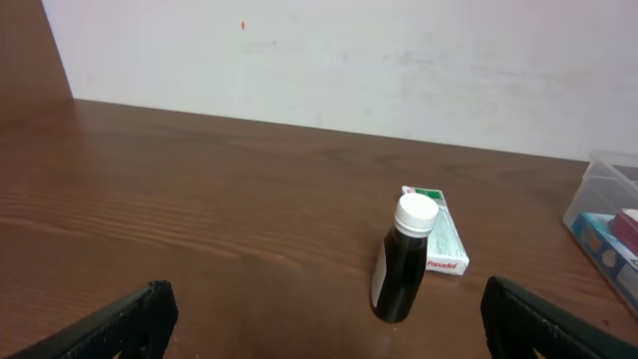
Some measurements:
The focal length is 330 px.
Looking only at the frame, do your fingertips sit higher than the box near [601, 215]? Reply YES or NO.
NO

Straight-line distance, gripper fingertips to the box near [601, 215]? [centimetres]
about 42.1 cm

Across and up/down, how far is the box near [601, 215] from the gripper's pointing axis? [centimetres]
right by 32.1 cm and down by 12.6 cm

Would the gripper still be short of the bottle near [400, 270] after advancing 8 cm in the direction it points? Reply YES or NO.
YES

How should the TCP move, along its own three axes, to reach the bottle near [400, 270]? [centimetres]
right by 6.0 cm, down by 9.9 cm and forward by 12.1 cm

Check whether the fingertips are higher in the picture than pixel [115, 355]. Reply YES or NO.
YES

